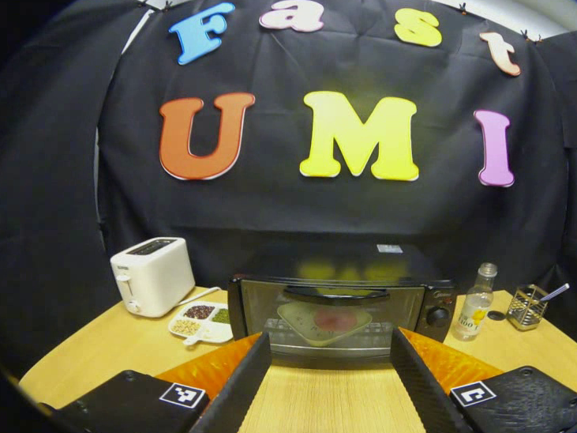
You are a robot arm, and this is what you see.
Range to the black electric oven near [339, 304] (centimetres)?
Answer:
It's about 28 cm away.
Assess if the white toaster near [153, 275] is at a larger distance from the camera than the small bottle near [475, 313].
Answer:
Yes
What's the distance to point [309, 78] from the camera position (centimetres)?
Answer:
Close to 62 cm.
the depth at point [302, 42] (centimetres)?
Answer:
Around 60 cm.
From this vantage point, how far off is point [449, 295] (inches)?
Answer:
Close to 11 in.
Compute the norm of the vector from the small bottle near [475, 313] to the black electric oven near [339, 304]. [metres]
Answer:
I'd say 0.29 m.
